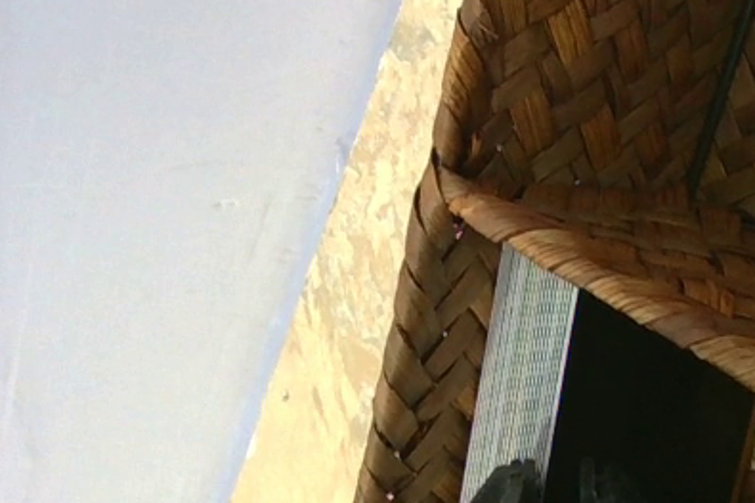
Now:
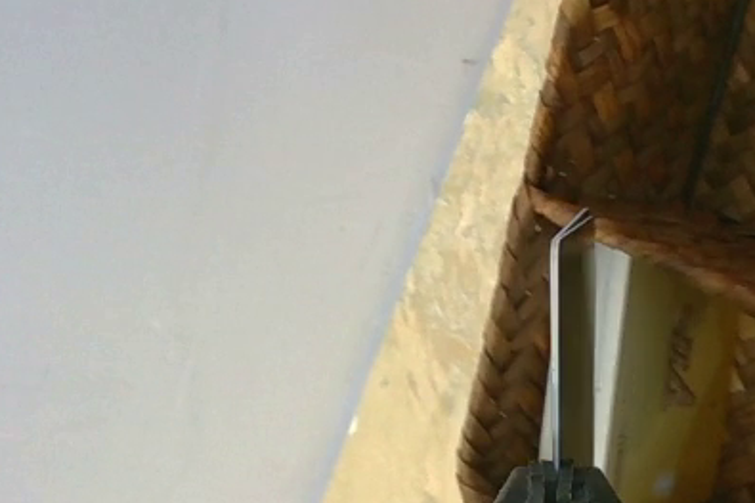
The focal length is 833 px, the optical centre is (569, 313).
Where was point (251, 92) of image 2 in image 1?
[62, 13]
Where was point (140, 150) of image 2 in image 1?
out of view
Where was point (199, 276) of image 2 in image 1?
[13, 270]
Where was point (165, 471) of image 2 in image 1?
out of view
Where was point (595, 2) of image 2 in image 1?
out of view
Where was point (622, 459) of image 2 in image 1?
out of view
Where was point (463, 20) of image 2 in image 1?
out of view
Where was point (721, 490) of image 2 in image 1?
out of view
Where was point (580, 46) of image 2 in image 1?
out of view
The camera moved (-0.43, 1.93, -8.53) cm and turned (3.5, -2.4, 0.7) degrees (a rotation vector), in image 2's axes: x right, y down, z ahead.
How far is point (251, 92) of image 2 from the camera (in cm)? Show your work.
Match in image 1: (62, 13)
Lens distortion: small
Without the rotation = (62, 13) rotated by (-3.5, 2.4, -0.7) degrees = (115, 81)
Disparity in x = 115 - 251 = -136 px
Pixels from centre = 115 - 569 = -454 px
Depth = (focal length * move right - pixels from centre * move ahead) / disparity = (833 * (-0.43) - (-454) * (-8.53)) / (-136) = (-358.19 - 3872.62) / (-136) = -4230.81 / (-136) = 31.1 cm
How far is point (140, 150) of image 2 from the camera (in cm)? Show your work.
Match in image 1: out of view, so can't triangulate
Depth by eye ~ 29.4 cm
